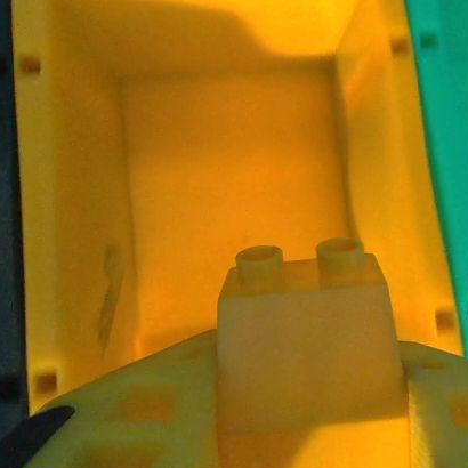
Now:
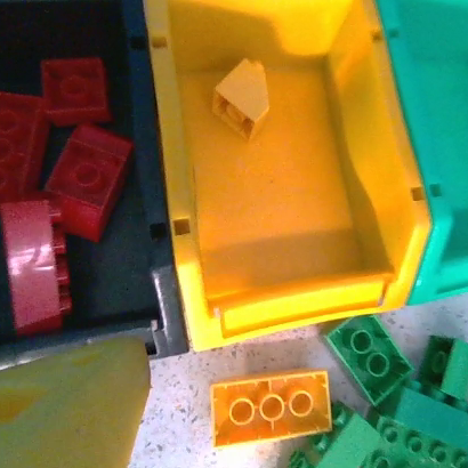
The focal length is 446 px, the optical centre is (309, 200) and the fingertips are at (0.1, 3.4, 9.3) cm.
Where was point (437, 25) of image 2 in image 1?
out of view
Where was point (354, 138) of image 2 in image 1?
[362, 196]
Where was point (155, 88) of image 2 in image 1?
[18, 145]
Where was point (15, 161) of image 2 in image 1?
out of view
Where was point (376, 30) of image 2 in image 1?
[398, 36]
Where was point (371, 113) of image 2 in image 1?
[385, 166]
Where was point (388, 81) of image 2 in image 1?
[413, 122]
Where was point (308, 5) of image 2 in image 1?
out of view
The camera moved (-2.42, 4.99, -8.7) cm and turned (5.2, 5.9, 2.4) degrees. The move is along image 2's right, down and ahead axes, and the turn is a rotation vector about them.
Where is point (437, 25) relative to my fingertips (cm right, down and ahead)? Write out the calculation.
Same point in image 1: out of view, so can't triangulate
Depth ≈ 28.6 cm
Right of the camera = (x − centre x) × depth / focal length = (437 − 309) × 28.6 / 446 = 8.2 cm
Down from the camera = (y − centre y) × depth / focal length = (25 − 200) × 28.6 / 446 = -11.2 cm
From the fingertips = (right, down, depth) − fingertips = (8.2, -11.2, 28.6) − (0.1, 3.4, 9.3) = (8.1, -14.6, 19.3) cm
Would closing now pinch that exact spot? no
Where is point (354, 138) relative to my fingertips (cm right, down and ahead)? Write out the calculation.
Same point in image 1: (362, 196)
Lens distortion: small
Without the rotation = (362, 196) rotated by (-5.2, -5.9, -2.4) degrees = (317, 235)
Disparity in y = 235 − 138 = 97 px
Pixels from centre = 235 − 200 = 35 px
Depth = (focal length × move down − pixels from centre × move ahead) / disparity = (446 × 4.99 − 35 × (-8.7)) / 97 = (2225.54 − (-304.5)) / 97 = 2530.04 / 97 = 26.1 cm
Right of the camera = (x − centre x) × depth / focal length = (354 − 309) × 26.1 / 446 = 2.6 cm
Down from the camera = (y − centre y) × depth / focal length = (138 − 200) × 26.1 / 446 = -3.6 cm
From the fingertips = (right, down, depth) − fingertips = (2.6, -3.6, 26.1) − (0.1, 3.4, 9.3) = (2.5, -7.0, 16.8) cm
Would closing now pinch that exact spot? no
